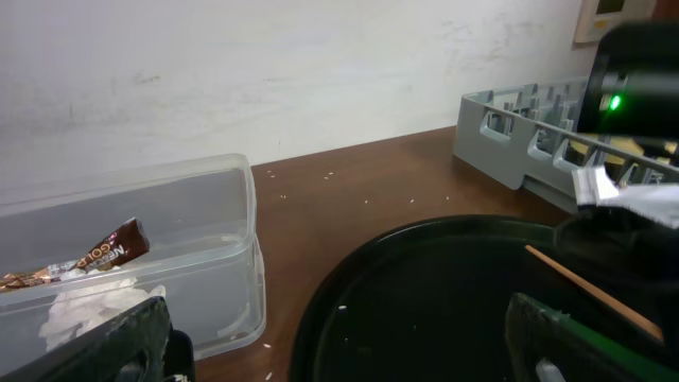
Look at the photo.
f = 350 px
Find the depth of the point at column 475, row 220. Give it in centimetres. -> 40.2cm
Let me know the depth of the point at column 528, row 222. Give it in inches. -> 15.4in
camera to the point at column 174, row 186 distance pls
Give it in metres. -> 0.389m
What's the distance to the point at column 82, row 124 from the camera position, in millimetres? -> 504mm
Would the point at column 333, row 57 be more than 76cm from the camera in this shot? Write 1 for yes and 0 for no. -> 0
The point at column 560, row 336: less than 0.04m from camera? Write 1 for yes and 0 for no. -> 0
